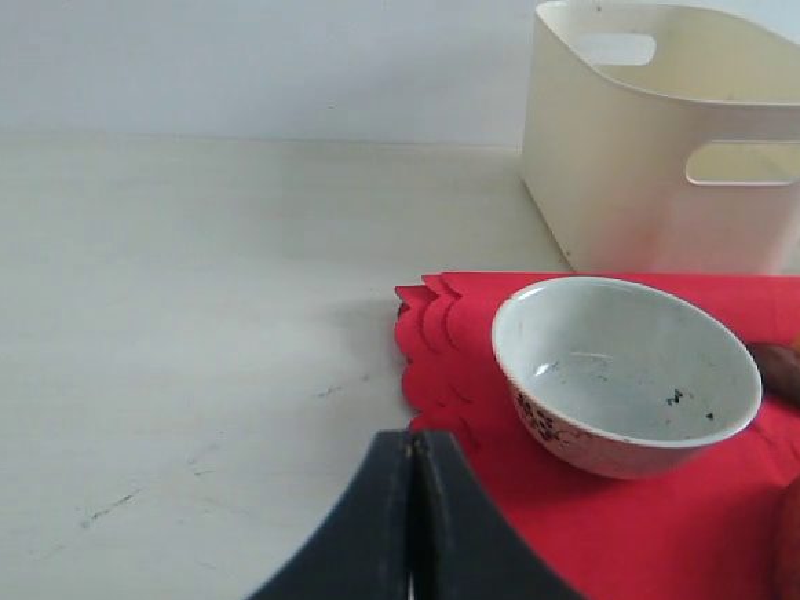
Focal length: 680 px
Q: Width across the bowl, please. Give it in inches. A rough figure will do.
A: about 4 inches
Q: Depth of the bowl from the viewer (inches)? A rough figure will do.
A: about 15 inches
